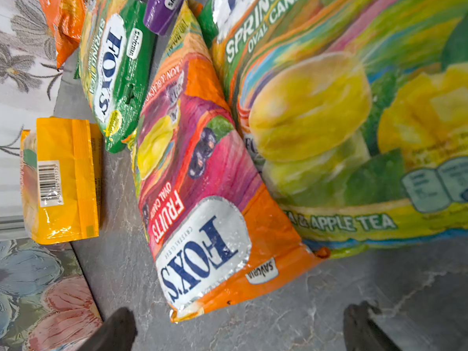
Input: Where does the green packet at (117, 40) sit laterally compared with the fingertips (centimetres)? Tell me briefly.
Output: Close to 10.5 cm left.
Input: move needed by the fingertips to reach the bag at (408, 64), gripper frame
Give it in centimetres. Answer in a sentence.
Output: The move is 4.5 cm right, 8.0 cm up and 1.2 cm forward.
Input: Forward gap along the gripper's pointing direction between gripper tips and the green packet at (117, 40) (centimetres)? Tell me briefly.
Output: Roughly 19.8 cm.
